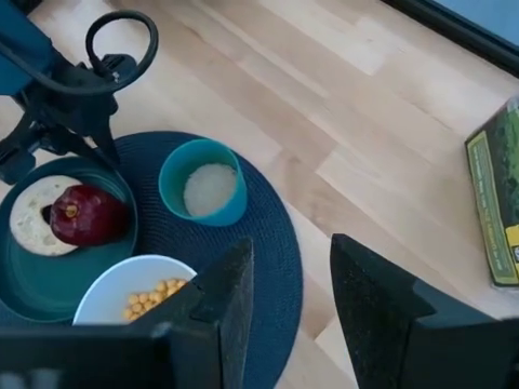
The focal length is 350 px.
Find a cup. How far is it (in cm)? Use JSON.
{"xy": [203, 151], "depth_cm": 35.8}
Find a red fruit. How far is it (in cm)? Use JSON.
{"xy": [90, 215], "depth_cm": 37.6}
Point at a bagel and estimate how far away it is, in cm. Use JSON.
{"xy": [30, 227], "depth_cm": 44.2}
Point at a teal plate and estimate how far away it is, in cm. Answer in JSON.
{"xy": [39, 284], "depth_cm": 43.4}
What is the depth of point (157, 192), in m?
0.443
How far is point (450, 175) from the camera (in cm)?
39.2
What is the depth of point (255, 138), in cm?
44.5
